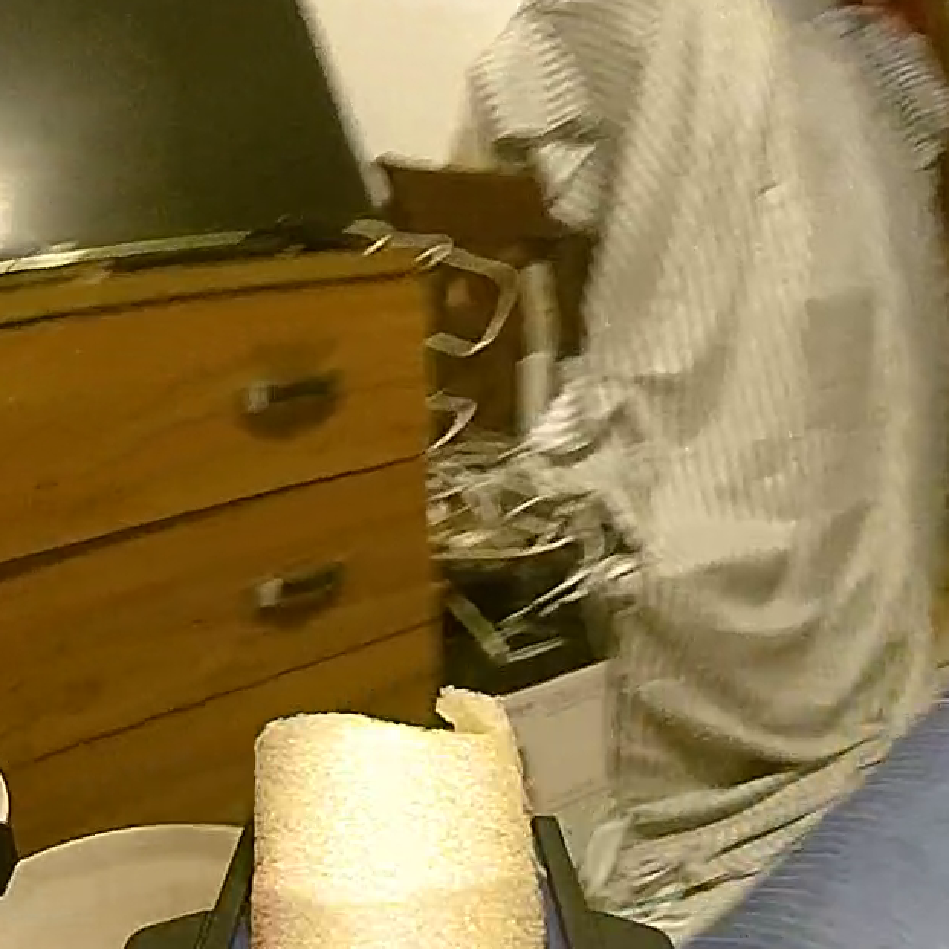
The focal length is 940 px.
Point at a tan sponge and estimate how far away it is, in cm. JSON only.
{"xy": [390, 945], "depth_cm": 9.0}
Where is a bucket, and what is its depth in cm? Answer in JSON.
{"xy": [34, 945], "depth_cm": 42.6}
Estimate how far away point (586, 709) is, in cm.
108.9
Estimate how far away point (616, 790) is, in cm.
115.3
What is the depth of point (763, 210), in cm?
117.1
